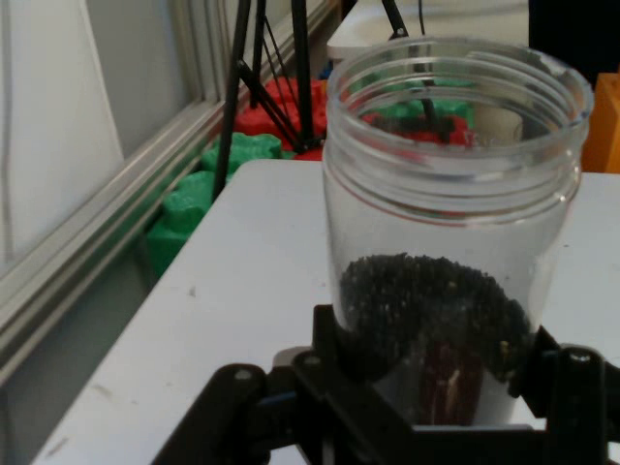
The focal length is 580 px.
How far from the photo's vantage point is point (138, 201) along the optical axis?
0.788m

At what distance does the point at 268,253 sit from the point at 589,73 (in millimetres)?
868

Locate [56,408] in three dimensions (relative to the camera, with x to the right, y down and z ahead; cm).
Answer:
(-33.3, 23.2, 77.8)

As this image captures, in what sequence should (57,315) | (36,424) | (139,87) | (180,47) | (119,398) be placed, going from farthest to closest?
(180,47), (139,87), (36,424), (57,315), (119,398)

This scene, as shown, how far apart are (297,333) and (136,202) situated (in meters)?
0.383

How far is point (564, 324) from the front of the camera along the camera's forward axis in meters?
0.492

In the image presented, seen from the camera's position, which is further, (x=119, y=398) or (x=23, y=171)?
(x=23, y=171)

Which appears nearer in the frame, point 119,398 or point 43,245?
point 119,398

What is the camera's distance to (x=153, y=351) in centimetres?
49.1

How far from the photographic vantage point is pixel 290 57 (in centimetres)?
139.7

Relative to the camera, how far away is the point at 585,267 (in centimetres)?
55.6

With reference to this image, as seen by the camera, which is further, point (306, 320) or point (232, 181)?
point (232, 181)

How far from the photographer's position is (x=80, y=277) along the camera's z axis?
67.0 cm

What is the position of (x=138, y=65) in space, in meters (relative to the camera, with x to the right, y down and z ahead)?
(-0.265, -0.258, 0.911)

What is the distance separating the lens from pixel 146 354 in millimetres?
488

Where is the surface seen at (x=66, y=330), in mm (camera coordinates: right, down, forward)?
(-321, 130, 778)

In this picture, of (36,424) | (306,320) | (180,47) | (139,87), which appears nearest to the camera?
(306,320)

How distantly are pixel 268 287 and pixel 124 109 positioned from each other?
467 mm

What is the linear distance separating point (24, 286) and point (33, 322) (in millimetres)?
41

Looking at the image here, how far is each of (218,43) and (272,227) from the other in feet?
1.775

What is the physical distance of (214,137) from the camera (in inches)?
40.86

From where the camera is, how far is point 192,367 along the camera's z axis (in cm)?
47.2

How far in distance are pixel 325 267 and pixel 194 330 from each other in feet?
0.477
